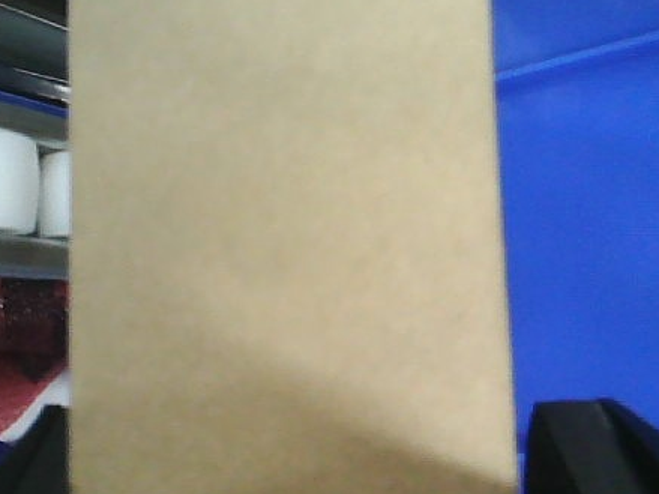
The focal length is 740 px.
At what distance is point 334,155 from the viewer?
82mm

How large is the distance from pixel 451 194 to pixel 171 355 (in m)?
0.037

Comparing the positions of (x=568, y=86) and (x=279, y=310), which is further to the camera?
(x=568, y=86)

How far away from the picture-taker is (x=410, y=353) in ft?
0.270

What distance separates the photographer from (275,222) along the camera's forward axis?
8.1 cm

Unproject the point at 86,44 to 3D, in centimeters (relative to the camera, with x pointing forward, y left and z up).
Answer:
(8.9, 2.9, 2.4)

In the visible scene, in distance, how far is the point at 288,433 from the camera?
80 millimetres

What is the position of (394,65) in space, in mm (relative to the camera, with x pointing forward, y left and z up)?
(85, -7, 21)

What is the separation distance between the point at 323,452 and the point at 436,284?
0.022m

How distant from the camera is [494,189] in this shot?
3.49 inches

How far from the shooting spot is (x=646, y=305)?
0.812 feet

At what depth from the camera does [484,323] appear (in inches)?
3.34

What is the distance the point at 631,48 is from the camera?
0.276 m

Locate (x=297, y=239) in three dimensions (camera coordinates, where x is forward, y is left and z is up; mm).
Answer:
(81, 3, 1)

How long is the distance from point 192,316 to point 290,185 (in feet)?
0.060

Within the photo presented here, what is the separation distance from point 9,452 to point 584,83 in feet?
0.852

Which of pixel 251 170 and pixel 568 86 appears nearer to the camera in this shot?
pixel 251 170

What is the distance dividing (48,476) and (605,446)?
6.7cm

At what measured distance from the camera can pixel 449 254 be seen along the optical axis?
0.278 feet

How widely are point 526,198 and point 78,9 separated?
22.9 cm
